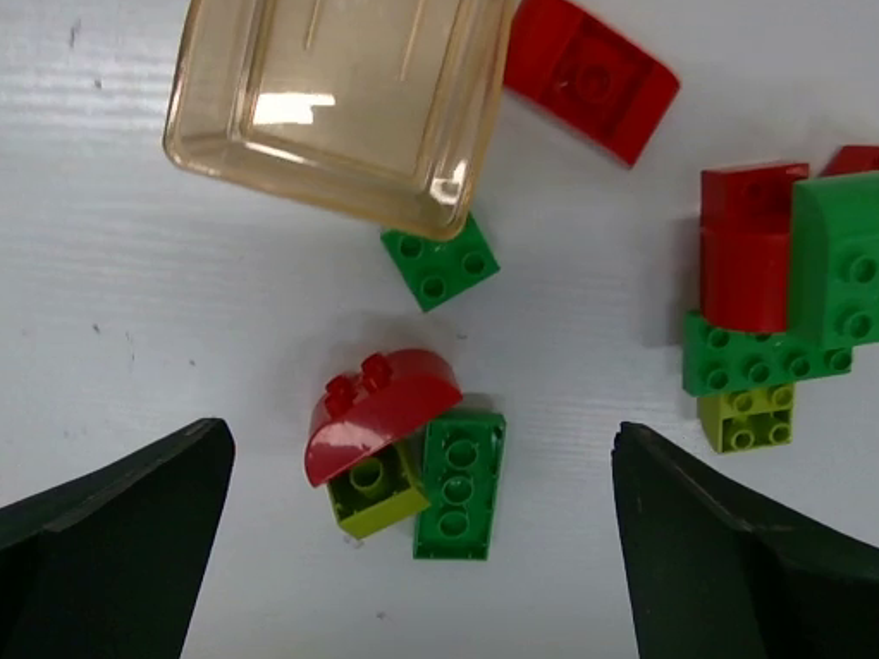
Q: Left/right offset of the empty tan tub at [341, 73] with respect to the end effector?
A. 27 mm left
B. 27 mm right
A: A. 27 mm left
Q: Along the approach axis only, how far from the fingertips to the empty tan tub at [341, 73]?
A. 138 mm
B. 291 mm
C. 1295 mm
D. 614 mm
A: A. 138 mm
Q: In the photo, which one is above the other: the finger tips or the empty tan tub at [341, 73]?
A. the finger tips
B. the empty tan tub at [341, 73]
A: B. the empty tan tub at [341, 73]
